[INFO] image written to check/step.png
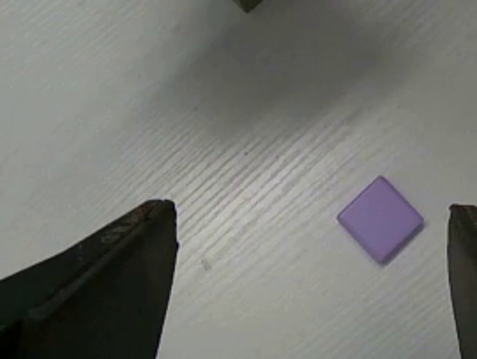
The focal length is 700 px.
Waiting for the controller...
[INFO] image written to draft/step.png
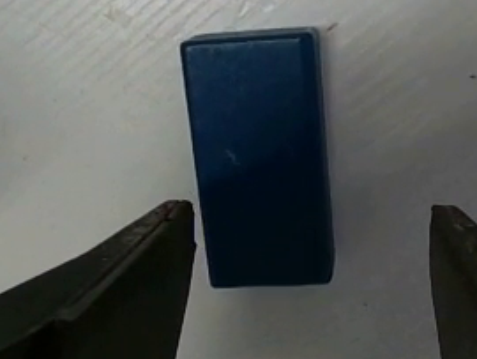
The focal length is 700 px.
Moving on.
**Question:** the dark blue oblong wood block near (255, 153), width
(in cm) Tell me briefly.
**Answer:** Approximately 3.0 cm.

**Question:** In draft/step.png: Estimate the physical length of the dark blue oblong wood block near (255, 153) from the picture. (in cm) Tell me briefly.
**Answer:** Roughly 6.0 cm.

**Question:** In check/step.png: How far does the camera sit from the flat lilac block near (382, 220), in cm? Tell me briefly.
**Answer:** I'd estimate 32.6 cm.

